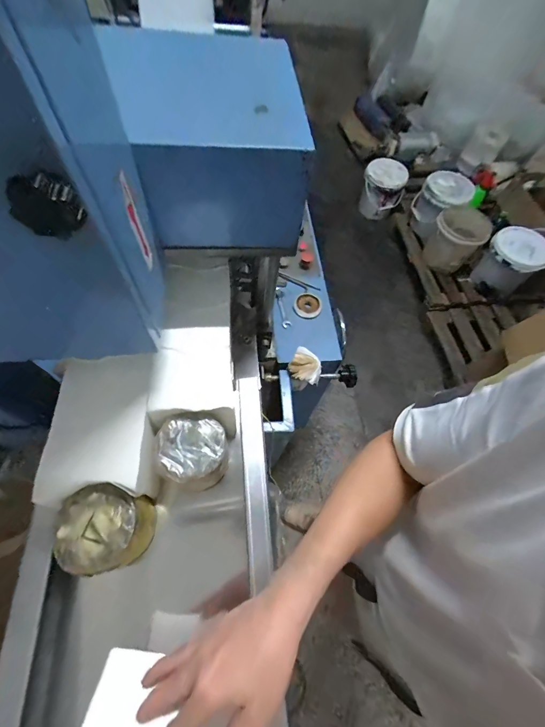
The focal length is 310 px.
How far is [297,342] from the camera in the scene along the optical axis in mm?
802

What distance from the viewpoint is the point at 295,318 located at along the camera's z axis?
828mm

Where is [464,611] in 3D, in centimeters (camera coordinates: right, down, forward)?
(15.8, 20.5, 25.8)

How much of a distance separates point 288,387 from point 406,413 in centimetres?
38.7

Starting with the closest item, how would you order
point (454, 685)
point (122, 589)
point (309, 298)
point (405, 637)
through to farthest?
point (454, 685) → point (405, 637) → point (122, 589) → point (309, 298)

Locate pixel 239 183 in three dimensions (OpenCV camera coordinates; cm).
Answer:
(-4.0, -21.6, 37.6)

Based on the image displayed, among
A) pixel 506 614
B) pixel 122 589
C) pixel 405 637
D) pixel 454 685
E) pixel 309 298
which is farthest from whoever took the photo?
pixel 309 298

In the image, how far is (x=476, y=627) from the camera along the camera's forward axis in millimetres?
247

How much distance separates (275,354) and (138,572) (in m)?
0.494

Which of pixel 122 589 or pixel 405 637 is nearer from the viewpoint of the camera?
pixel 405 637

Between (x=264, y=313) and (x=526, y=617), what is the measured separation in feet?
1.774

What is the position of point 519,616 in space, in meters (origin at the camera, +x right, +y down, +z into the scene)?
(0.169, 0.174, 0.215)

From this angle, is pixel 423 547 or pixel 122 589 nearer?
pixel 423 547

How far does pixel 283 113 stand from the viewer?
17.00 inches

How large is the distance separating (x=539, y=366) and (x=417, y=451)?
14.8cm

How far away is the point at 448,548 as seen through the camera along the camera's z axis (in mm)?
282

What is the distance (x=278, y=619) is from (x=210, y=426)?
0.743 ft

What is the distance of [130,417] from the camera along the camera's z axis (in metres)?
0.416

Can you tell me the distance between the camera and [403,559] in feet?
1.178

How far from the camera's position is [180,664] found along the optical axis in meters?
0.296

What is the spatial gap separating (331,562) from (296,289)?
67.7 centimetres

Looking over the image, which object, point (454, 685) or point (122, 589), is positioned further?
point (122, 589)

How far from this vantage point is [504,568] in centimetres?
23.0
